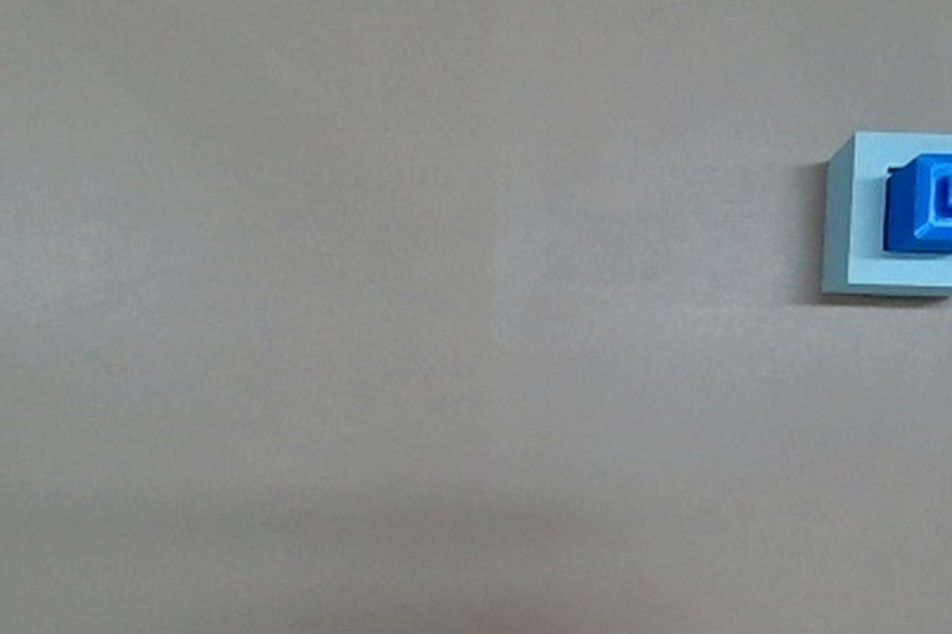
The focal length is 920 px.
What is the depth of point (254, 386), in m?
0.641
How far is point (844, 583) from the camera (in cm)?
64.7
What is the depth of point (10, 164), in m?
0.629
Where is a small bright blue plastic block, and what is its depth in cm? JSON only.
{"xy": [946, 180], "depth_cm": 50.0}
